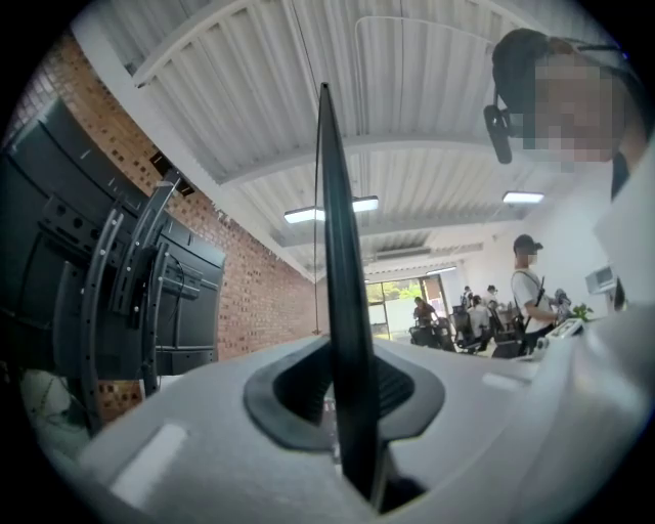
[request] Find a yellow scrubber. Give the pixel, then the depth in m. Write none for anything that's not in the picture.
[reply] none
[request] Measure the straight-line distance from the brick wall near (251, 296) to the spot at (427, 205). Reply in plain English. Write none for anything that's not in the picture.
[reply] I get 2.85 m.
[request] Checking: how far is the spot at (255, 144) from my camera right now? Reply in plain English.
[reply] Roughly 1.17 m from the viewpoint.
